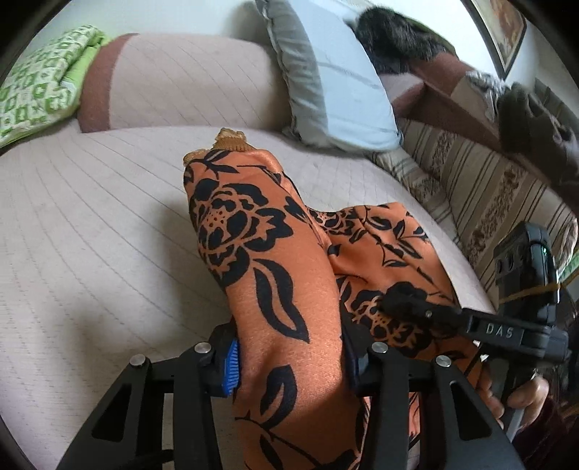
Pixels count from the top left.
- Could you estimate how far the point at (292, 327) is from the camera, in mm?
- 90 millimeters.
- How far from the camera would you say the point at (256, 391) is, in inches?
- 3.1 inches.
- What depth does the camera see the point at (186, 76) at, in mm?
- 326 millimeters.
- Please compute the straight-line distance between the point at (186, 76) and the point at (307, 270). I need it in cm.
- 48.8 centimeters.
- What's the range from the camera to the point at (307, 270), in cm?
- 10.5 centimeters.
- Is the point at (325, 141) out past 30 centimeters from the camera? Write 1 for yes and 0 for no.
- 1
